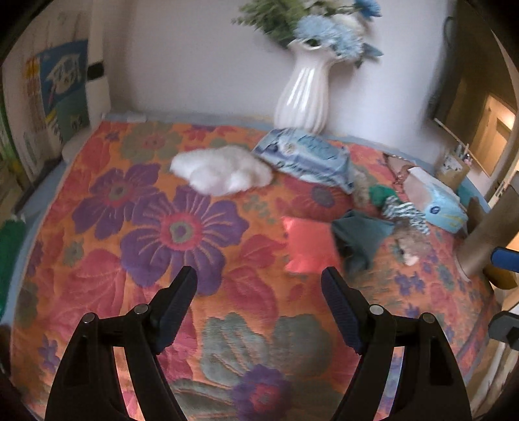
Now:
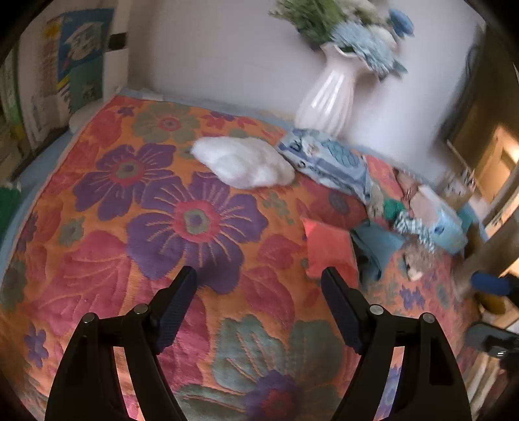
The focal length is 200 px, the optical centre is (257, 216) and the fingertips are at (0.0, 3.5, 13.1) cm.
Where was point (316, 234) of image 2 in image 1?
[296, 230]
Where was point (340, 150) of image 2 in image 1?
[317, 144]
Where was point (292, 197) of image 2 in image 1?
[272, 197]
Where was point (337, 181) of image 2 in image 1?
[318, 175]
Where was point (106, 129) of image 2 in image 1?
[96, 156]
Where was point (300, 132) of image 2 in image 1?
[278, 133]
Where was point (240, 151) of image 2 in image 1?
[212, 162]
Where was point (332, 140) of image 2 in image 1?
[309, 135]
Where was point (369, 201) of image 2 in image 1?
[352, 191]
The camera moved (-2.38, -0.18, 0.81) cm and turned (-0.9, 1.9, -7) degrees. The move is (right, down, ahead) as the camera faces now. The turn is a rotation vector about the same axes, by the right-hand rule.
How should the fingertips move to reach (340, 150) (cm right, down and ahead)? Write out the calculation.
Same point in image 1: (317, 144)
Lens distortion: too large to triangulate
Estimated depth ≈ 21.7 cm
Right of the camera ≈ 10.0 cm
Down from the camera ≈ -8.0 cm
Offset = (right, down, depth) − fingertips = (10.0, -8.0, 21.7) − (0.0, 3.5, 13.1) = (10.0, -11.5, 8.6) cm
Would the fingertips close on that exact spot? no
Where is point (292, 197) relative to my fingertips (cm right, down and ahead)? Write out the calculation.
Same point in image 1: (272, 197)
Lens distortion: small
Corrected for the turn = (272, 197) rotated by (0.9, -1.9, 7) degrees = (268, 195)
Disparity in x = 268 − 292 = -24 px
Pixels from centre = 268 − 257 = 11 px
Depth = (focal length × move right − pixels from centre × move ahead) / disparity = (200 × (-2.38) − 11 × 0.81) / (-24) = (-476 − 8.91) / (-24) = -484.91 / (-24) = 20.2 cm
Right of the camera = (x − centre x) × depth / focal length = (292 − 257) × 20.2 / 200 = 3.5 cm
Down from the camera = (y − centre y) × depth / focal length = (197 − 216) × 20.2 / 200 = -1.9 cm
Offset = (right, down, depth) − fingertips = (3.5, -1.9, 20.2) − (0.0, 3.5, 13.1) = (3.5, -5.4, 7.1) cm
Would the fingertips close on that exact spot? no
